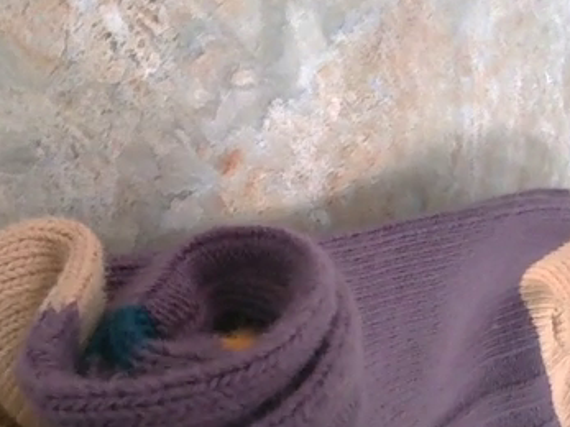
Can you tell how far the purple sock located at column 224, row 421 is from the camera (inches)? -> It's about 2.9 in away.
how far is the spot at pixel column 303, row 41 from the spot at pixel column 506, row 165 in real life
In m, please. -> ~0.076 m
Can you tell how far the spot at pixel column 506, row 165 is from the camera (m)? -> Roughly 0.171 m from the viewpoint.
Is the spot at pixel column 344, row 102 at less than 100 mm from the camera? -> no
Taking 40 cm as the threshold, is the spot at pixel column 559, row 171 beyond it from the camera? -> no
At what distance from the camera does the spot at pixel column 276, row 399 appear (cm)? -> Roughly 7.9 cm from the viewpoint.
